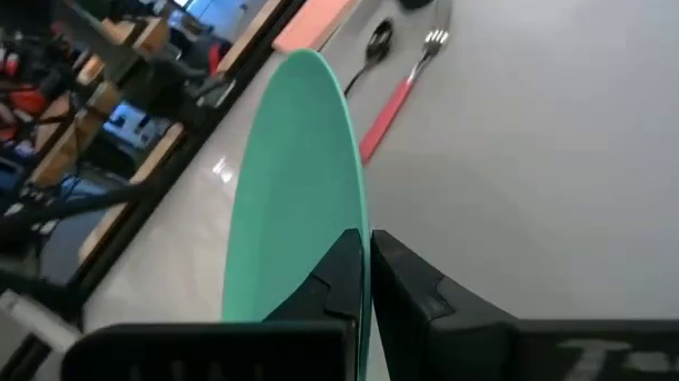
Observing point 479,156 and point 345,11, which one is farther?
point 345,11

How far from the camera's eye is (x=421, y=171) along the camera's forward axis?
329mm

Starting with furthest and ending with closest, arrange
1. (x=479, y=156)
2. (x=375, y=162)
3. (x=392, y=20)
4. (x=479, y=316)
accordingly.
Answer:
1. (x=392, y=20)
2. (x=375, y=162)
3. (x=479, y=156)
4. (x=479, y=316)

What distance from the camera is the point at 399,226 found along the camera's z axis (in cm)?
31.6

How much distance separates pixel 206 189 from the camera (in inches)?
22.10

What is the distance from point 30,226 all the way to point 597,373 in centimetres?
68.7

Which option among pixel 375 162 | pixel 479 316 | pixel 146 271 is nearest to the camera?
pixel 479 316

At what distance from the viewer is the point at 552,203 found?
25.4 centimetres

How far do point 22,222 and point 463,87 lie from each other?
624 mm

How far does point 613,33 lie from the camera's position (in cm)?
28.0

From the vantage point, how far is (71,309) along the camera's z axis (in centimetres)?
56.5

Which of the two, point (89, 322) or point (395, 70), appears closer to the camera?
point (395, 70)

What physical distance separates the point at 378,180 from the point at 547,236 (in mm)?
157

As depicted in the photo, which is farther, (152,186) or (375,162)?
(152,186)

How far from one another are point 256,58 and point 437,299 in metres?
0.652

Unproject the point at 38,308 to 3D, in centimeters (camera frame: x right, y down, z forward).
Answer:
(-44.1, 17.3, 52.6)

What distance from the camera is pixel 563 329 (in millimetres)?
36

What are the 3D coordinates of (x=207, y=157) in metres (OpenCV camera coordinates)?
(-0.223, -0.056, 0.610)

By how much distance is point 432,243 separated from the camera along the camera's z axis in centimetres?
29.0

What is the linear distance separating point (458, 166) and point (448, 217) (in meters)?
0.047

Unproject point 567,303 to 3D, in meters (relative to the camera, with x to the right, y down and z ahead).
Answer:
(0.139, 0.069, 0.219)

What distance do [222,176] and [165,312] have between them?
20.4 centimetres

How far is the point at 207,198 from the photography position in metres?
0.548
